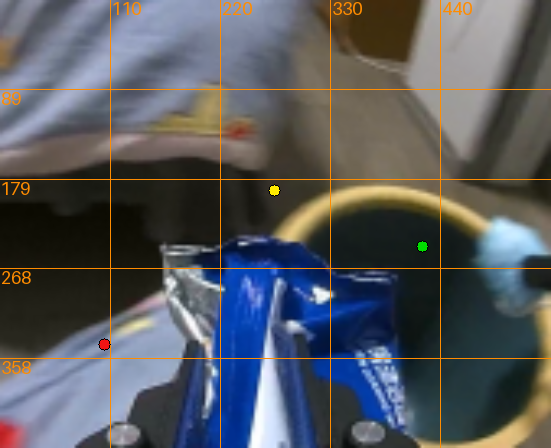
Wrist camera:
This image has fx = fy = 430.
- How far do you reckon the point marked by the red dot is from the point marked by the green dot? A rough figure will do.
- Approximately 32 cm
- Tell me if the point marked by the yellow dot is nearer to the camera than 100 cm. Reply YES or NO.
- YES
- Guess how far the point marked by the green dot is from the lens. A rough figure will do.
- Approximately 43 cm
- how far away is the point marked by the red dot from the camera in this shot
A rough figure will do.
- Approximately 28 cm
